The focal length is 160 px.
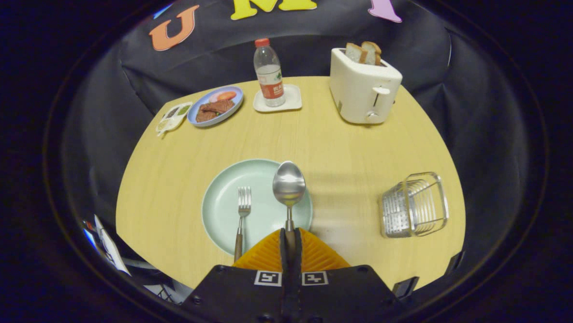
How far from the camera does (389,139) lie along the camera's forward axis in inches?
12.63

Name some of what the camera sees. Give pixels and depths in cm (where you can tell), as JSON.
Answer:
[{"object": "wire cutlery holder", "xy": [414, 205]}, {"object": "toaster", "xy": [362, 88], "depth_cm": 25.0}, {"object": "bottle", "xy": [269, 71], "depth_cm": 31.2}, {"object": "tabletop", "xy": [347, 144], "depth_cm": 32.9}, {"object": "fork", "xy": [242, 212], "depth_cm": 26.2}, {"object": "spoon", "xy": [288, 187]}]

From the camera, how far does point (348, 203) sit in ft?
0.843

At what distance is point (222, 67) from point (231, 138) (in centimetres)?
48.9

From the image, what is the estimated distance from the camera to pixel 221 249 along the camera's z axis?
20.4 cm

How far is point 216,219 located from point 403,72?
3.142 feet

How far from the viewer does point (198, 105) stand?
0.462 metres

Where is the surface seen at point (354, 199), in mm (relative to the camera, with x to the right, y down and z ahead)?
(124, 81, 259)

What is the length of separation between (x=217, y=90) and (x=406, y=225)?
680 mm

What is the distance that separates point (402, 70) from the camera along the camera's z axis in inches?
17.90

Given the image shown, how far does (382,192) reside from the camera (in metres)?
0.257

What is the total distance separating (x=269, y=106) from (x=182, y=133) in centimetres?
31.4

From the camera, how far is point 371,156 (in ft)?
0.996

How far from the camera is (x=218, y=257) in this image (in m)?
0.221

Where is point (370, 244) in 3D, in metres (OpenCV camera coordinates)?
(0.145, 0.168, 0.206)

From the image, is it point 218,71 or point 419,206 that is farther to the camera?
point 218,71

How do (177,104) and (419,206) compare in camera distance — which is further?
(177,104)

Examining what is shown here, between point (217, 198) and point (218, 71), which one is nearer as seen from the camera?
point (217, 198)
